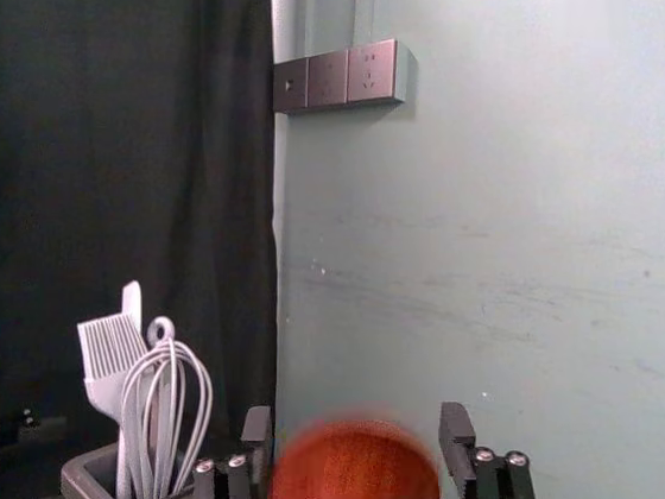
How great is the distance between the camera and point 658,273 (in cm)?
54.9

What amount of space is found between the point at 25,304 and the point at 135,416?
23.70 inches

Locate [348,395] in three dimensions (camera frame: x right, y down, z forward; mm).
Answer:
(29, 264, 848)

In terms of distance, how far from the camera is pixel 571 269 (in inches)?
23.88

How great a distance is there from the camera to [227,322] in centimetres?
90.5

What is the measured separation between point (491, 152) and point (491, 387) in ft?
1.11

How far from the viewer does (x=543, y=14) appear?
0.60 m

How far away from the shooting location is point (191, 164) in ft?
2.74

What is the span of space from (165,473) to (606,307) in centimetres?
54.8

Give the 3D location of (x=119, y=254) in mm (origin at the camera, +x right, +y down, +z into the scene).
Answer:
(-365, 9, 792)

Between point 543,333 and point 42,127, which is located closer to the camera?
point 543,333

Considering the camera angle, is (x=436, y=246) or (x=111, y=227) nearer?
(x=436, y=246)

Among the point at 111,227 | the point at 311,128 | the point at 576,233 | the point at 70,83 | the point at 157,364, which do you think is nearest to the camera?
the point at 157,364

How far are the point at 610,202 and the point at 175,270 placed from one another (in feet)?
2.27

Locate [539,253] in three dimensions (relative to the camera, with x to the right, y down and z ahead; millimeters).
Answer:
(278, 6, 630)

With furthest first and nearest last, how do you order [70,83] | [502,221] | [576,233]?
[70,83] > [502,221] > [576,233]

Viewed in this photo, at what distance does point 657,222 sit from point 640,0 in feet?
0.84

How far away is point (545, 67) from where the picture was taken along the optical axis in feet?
1.99

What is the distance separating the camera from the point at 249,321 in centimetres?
90.3

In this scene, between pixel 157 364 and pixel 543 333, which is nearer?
pixel 157 364

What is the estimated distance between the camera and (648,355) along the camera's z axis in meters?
0.56

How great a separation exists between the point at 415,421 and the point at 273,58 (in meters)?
0.69

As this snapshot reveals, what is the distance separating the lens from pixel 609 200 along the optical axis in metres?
0.57
